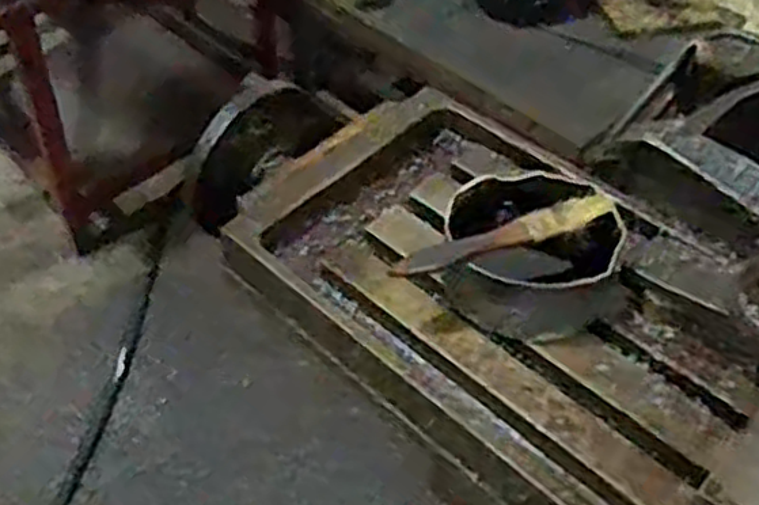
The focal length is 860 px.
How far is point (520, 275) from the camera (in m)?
0.539
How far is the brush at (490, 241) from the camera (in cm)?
55.2
